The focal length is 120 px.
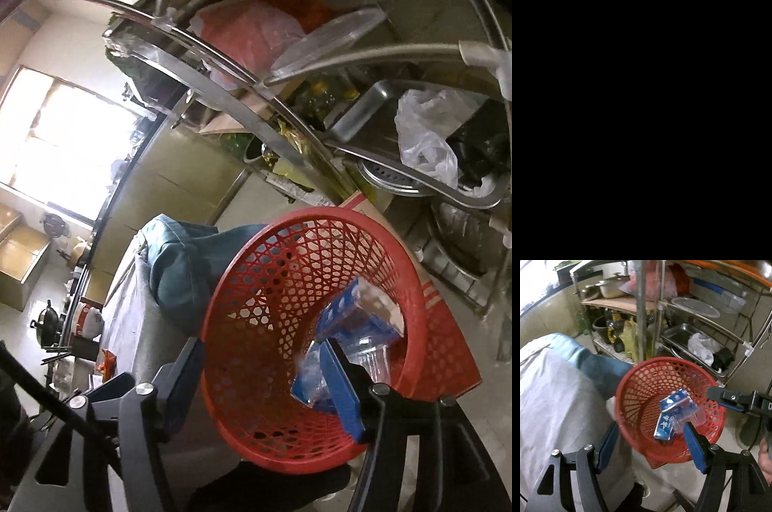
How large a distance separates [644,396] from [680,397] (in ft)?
0.348

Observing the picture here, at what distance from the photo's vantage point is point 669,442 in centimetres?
28.7

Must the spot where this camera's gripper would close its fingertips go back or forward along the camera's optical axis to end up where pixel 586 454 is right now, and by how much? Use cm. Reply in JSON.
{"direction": "back", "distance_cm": 6.6}

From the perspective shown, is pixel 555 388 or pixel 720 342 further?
pixel 720 342

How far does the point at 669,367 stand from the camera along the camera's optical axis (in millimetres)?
309

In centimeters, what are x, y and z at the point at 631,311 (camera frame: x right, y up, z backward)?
(-5.6, 28.2, -38.5)

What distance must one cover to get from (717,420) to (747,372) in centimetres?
68.7

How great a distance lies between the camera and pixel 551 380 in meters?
0.199

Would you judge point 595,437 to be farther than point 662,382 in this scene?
No

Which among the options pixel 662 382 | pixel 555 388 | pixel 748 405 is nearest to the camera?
pixel 748 405

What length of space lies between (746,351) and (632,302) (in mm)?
482

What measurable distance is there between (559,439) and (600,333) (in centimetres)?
80.5

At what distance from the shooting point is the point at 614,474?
0.160m

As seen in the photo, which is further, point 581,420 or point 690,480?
point 690,480

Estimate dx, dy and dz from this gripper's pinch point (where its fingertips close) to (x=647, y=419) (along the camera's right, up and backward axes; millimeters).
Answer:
(0, -58, -218)

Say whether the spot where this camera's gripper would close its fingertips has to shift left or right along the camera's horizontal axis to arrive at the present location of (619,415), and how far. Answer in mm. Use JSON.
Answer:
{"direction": "left", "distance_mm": 54}

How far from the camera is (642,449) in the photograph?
18.3 cm

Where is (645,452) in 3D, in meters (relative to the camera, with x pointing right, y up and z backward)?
(-0.001, -0.113, -0.180)

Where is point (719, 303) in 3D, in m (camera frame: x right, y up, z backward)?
(0.298, 0.350, -0.335)

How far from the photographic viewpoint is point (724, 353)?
1.266 ft

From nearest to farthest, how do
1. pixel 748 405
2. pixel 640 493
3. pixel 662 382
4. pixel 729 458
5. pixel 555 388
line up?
pixel 729 458 → pixel 748 405 → pixel 555 388 → pixel 662 382 → pixel 640 493

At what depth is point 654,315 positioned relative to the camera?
38.4 cm

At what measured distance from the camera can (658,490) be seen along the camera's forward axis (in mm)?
515

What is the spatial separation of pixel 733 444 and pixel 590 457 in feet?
3.138

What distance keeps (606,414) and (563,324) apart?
150.4 centimetres

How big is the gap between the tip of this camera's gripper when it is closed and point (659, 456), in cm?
9.3

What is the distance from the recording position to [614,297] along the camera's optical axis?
50.8cm
